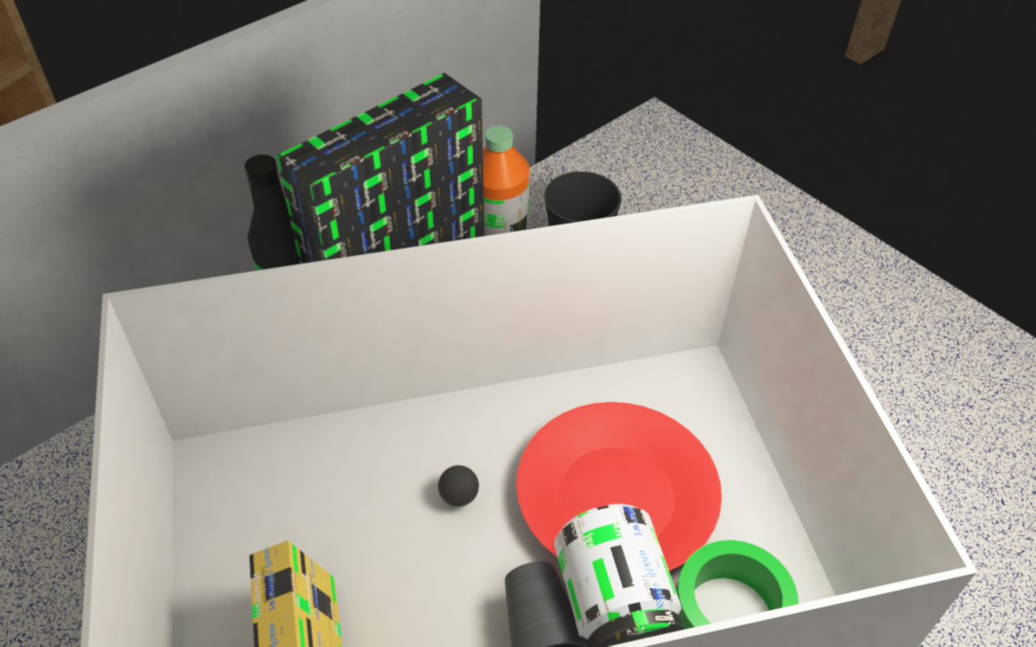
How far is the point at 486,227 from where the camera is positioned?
1.146 meters

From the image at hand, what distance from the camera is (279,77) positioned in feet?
4.142

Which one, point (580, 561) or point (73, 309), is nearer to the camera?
point (580, 561)

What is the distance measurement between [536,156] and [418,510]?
5.606 ft

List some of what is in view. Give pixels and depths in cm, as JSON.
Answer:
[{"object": "ball", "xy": [458, 485], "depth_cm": 93.1}, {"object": "plate", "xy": [622, 471], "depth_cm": 98.2}]

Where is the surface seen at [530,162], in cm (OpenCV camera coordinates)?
(2.2, -28.6, 174.2)

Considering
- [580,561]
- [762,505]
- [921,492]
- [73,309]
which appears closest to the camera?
[921,492]

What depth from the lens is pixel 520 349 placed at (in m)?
1.023

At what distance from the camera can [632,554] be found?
79.9 centimetres

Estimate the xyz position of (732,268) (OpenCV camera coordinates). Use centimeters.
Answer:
(21.9, -5.6, 100.2)

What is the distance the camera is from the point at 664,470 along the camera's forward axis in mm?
983

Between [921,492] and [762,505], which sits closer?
[921,492]

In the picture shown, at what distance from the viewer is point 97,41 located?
2.862 meters

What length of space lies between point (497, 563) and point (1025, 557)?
50.0 centimetres

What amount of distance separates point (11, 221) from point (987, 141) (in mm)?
2373

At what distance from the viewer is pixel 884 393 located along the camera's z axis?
105.9cm

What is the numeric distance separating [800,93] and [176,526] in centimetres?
227.0

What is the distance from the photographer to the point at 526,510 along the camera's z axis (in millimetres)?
929
